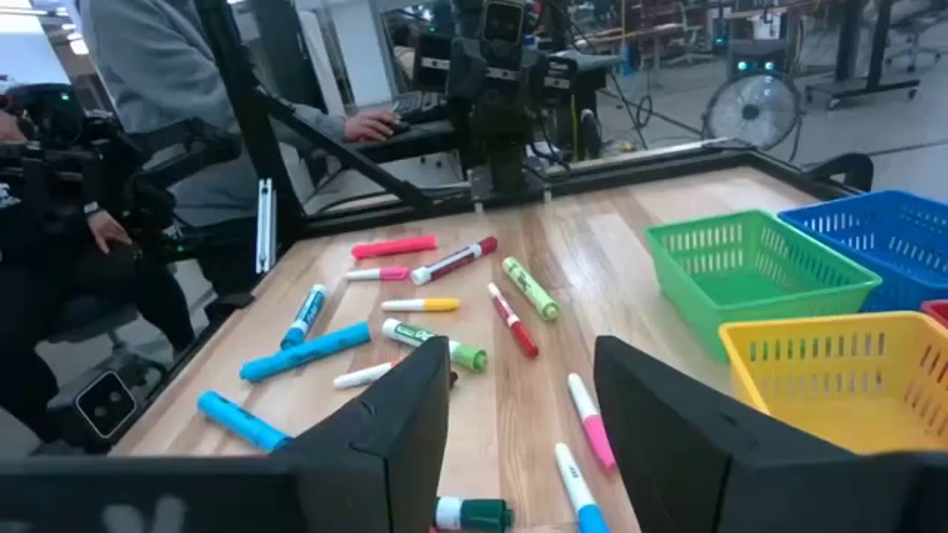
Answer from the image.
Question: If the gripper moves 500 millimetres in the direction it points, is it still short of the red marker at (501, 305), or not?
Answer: No

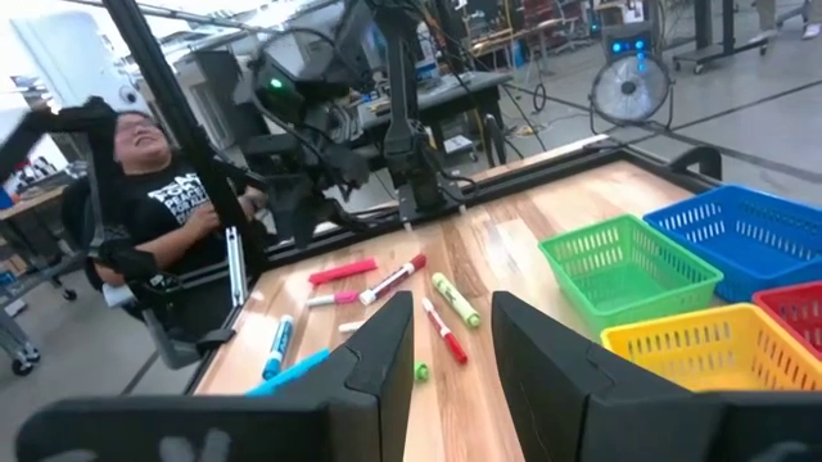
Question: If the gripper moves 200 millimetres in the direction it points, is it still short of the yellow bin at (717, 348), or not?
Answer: No

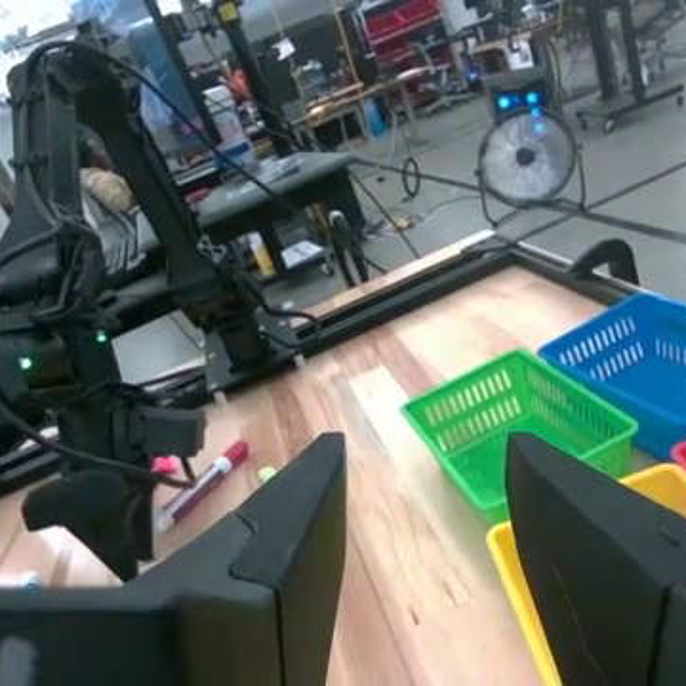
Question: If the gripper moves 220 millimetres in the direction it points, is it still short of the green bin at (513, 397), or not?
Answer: Yes

